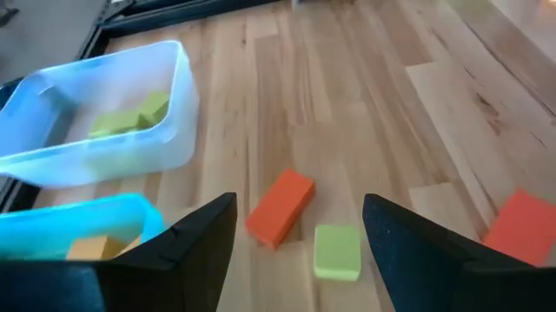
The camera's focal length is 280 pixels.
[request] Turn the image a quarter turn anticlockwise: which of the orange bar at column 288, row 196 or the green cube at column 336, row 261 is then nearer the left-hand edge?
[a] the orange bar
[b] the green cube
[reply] [a]
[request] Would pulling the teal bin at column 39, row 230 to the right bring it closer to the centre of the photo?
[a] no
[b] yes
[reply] [b]
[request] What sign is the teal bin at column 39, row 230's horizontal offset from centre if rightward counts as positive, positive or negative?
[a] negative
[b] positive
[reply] [a]
